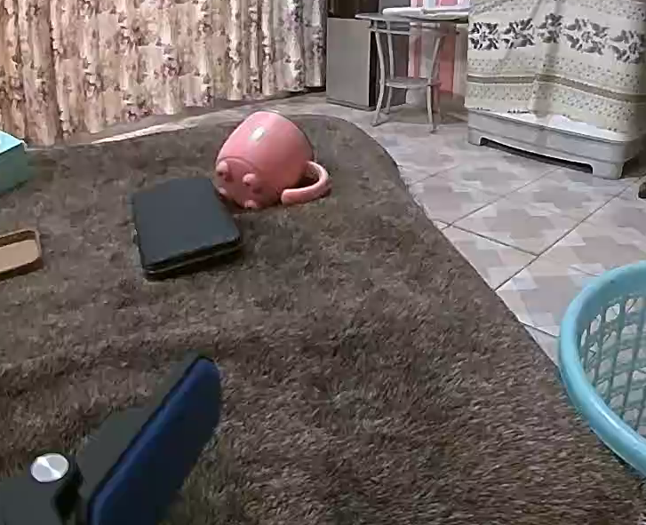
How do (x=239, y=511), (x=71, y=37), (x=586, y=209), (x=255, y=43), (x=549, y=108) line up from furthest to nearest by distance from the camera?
(x=255, y=43), (x=71, y=37), (x=549, y=108), (x=586, y=209), (x=239, y=511)

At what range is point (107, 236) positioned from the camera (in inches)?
17.94

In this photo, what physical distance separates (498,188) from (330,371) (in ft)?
5.524

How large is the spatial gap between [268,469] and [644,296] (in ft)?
1.001

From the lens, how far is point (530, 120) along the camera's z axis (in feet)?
6.614

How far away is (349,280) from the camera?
373 millimetres

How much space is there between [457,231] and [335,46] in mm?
1810

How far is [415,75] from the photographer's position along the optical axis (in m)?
2.797

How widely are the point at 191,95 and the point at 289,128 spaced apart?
8.339 ft

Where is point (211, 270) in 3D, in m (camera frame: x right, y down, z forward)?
(-0.083, 0.007, 0.403)

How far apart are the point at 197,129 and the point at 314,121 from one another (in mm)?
150

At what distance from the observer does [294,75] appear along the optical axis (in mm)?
3099

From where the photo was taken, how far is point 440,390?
0.896 feet

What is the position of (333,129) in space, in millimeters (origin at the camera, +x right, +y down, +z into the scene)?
(11, -163, 662)

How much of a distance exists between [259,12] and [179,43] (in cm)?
49.7

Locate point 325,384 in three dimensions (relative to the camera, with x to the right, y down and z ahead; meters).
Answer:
(0.000, 0.065, 0.290)

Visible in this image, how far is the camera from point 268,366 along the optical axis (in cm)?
30.1

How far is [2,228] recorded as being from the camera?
0.472 m

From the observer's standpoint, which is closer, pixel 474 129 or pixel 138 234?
pixel 138 234

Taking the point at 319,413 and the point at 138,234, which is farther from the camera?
the point at 138,234

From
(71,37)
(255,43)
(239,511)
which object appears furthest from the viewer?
(255,43)

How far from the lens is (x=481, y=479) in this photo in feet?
0.739
